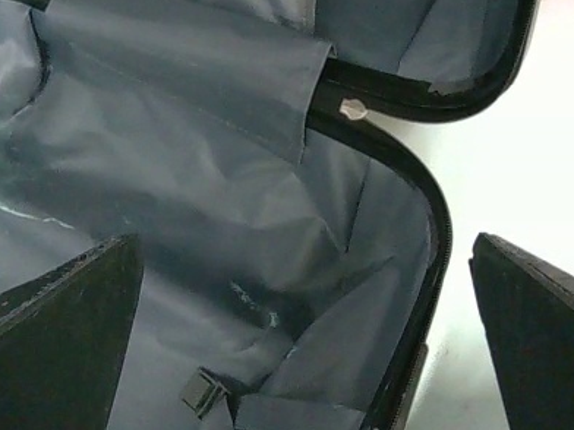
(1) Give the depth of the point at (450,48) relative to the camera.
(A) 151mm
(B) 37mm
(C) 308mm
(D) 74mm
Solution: (C) 308mm
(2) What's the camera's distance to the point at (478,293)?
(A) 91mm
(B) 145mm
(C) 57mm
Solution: (B) 145mm
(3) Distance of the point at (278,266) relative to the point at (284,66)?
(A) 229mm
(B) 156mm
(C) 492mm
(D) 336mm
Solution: (B) 156mm
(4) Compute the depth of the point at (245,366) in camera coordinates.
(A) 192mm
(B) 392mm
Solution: (B) 392mm
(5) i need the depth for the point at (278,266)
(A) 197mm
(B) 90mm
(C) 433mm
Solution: (C) 433mm
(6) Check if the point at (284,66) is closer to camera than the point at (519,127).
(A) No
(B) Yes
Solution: (B) Yes
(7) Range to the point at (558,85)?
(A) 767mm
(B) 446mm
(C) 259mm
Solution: (B) 446mm
